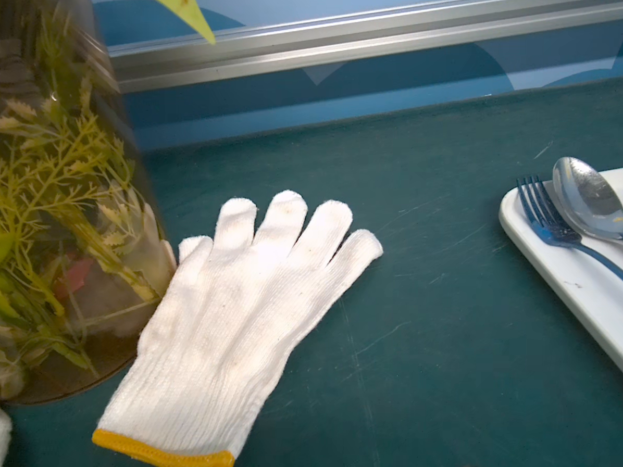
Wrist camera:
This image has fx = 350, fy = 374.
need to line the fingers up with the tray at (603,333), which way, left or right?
Right, judging by the image.

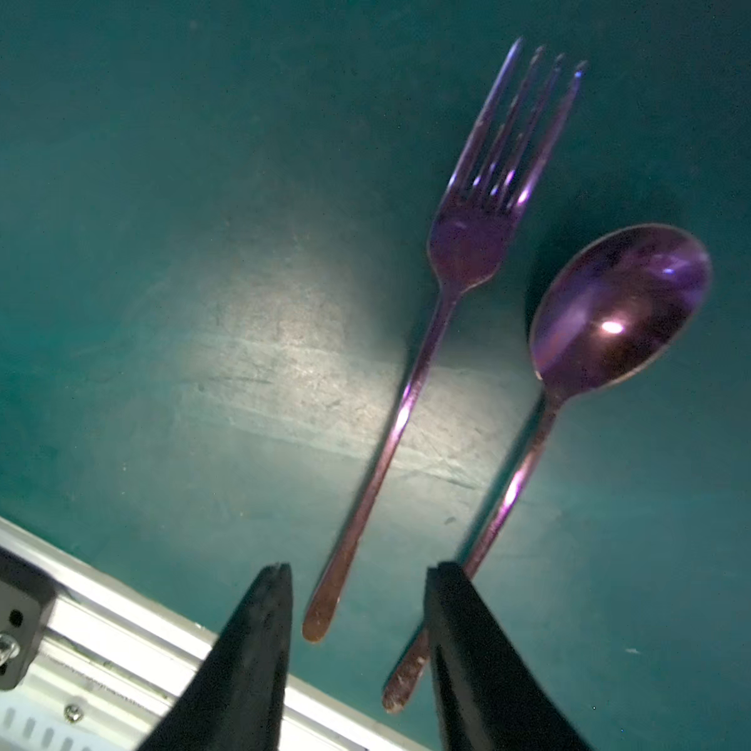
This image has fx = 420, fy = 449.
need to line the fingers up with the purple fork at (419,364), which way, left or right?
Right, judging by the image.

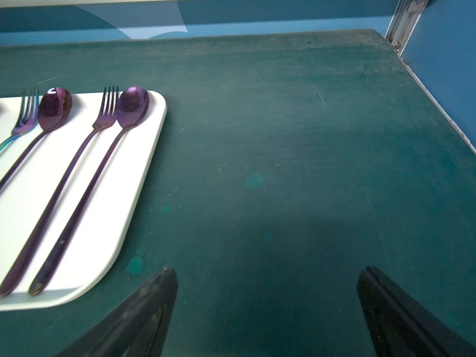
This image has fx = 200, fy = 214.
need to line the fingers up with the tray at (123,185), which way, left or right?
Left, judging by the image.

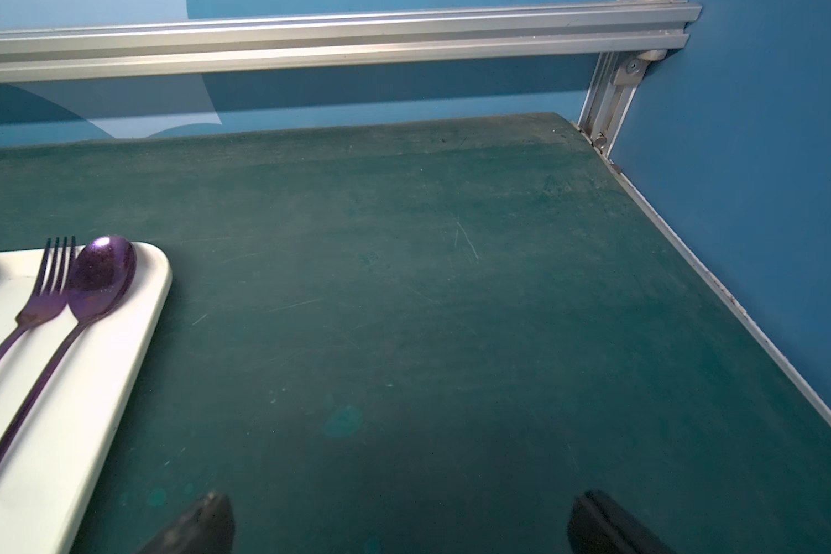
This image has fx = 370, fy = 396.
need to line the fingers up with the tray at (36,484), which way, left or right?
Left, judging by the image.

